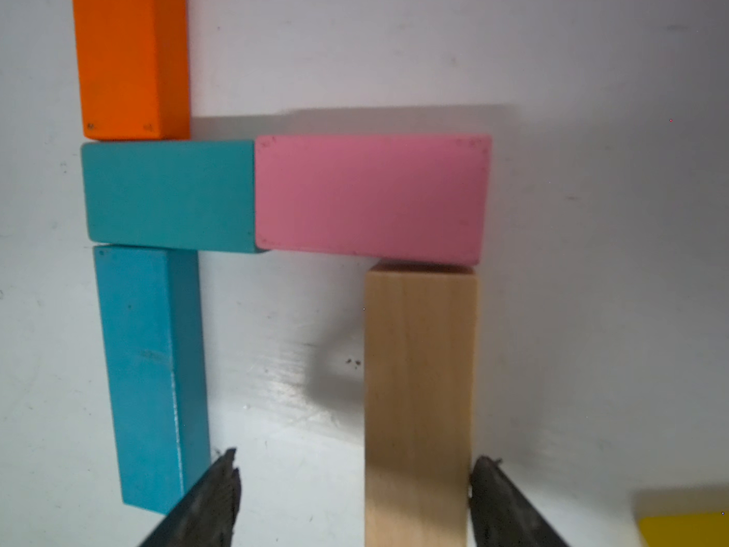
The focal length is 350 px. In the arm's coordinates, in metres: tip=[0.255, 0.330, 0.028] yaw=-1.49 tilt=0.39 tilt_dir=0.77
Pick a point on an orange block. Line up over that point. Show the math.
Orange block: at (132, 48)
Spot straight below the gripper: (364, 470)
Offset right in the picture: about -0.068 m
Offset up in the picture: about 0.109 m
Picture right, in the arm's axes = (cos(yaw), sin(yaw)) = (cos(-1.49), sin(-1.49)) = (0.081, -0.997)
Picture up, in the arm's axes = (-sin(yaw), cos(yaw)) = (0.997, 0.081)
Move = offset right * picture right + offset up * picture up = -0.068 * (0.081, -0.997) + 0.109 * (0.997, 0.081) = (0.103, 0.077) m
Target = tip + move = (0.255, 0.330) + (0.103, 0.077) = (0.358, 0.407) m
Length of the move = sqrt(0.103^2 + 0.077^2) = 0.129 m
Lined up before moving (within 0.02 m)? 0.129 >= 0.02, so no
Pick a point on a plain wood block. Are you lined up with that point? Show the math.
Plain wood block: at (419, 398)
Spot straight below the gripper: (364, 470)
Offset right in the picture: about 0.014 m
Offset up in the picture: about 0.023 m
Picture right, in the arm's axes = (cos(yaw), sin(yaw)) = (cos(-1.49), sin(-1.49)) = (0.081, -0.997)
Picture up, in the arm's axes = (-sin(yaw), cos(yaw)) = (0.997, 0.081)
Move = offset right * picture right + offset up * picture up = 0.014 * (0.081, -0.997) + 0.023 * (0.997, 0.081) = (0.024, -0.012) m
Target = tip + move = (0.255, 0.330) + (0.024, -0.012) = (0.279, 0.318) m
Length of the move = sqrt(0.024^2 + (-0.012)^2) = 0.027 m
Lined up (within 0.02 m)? 0.027 >= 0.02, so no
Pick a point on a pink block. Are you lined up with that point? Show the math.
Pink block: at (373, 197)
Spot straight below the gripper: (364, 470)
Offset right in the picture: about 0.000 m
Offset up in the picture: about 0.070 m
Picture right, in the arm's axes = (cos(yaw), sin(yaw)) = (cos(-1.49), sin(-1.49)) = (0.081, -0.997)
Picture up, in the arm's axes = (-sin(yaw), cos(yaw)) = (0.997, 0.081)
Move = offset right * picture right + offset up * picture up = 0.000 * (0.081, -0.997) + 0.070 * (0.997, 0.081) = (0.070, 0.006) m
Target = tip + move = (0.255, 0.330) + (0.070, 0.006) = (0.325, 0.336) m
Length of the move = sqrt(0.070^2 + 0.006^2) = 0.070 m
Lined up (within 0.02 m)? 0.070 >= 0.02, so no
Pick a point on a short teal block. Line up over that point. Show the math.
Short teal block: at (170, 194)
Spot straight below the gripper: (364, 470)
Offset right in the picture: about -0.059 m
Offset up in the picture: about 0.071 m
Picture right, in the arm's axes = (cos(yaw), sin(yaw)) = (cos(-1.49), sin(-1.49)) = (0.081, -0.997)
Picture up, in the arm's axes = (-sin(yaw), cos(yaw)) = (0.997, 0.081)
Move = offset right * picture right + offset up * picture up = -0.059 * (0.081, -0.997) + 0.071 * (0.997, 0.081) = (0.066, 0.065) m
Target = tip + move = (0.255, 0.330) + (0.066, 0.065) = (0.321, 0.395) m
Length of the move = sqrt(0.066^2 + 0.065^2) = 0.093 m
Lined up before moving (within 0.02 m)? 0.093 >= 0.02, so no
